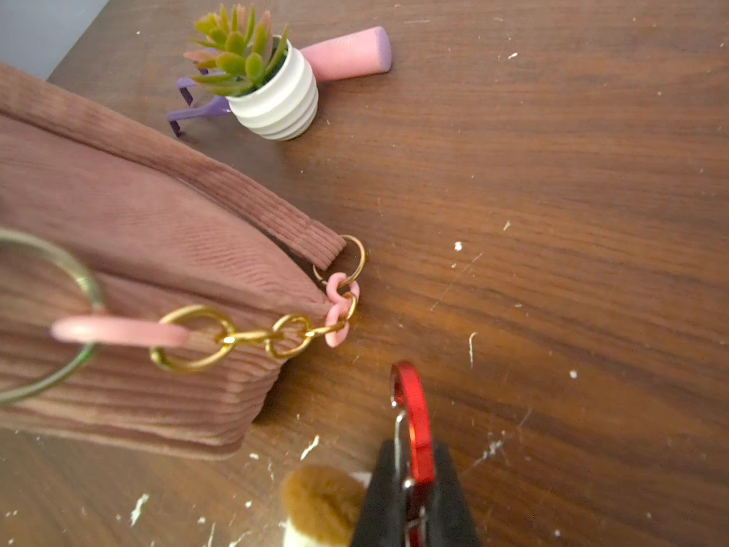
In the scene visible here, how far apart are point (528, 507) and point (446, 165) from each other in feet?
0.56

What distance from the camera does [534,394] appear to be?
4.86 inches

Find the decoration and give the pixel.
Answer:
(322,499)

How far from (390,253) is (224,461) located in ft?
0.47

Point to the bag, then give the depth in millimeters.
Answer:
(141, 228), 126 millimeters

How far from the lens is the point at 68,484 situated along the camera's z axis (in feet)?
0.73

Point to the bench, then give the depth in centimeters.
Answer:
(616, 237), 12.9 centimeters

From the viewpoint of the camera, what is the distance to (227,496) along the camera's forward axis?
17.2 cm

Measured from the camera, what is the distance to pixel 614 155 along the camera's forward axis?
0.14 metres

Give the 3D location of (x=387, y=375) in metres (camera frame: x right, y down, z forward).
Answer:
(0.013, 0.049, 0.158)

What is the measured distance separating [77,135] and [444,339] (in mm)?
177

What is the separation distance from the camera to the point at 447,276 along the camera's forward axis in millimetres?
162

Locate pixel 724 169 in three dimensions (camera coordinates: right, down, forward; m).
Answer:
(0.166, -0.045, 0.120)

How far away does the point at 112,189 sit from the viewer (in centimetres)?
13.3

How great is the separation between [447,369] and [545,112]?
0.509 feet

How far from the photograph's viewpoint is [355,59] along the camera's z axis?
237 millimetres

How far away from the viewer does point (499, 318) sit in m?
0.14

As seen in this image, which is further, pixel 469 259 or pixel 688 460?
pixel 469 259

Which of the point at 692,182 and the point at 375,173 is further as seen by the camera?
the point at 375,173

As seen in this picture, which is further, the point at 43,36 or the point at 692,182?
the point at 43,36
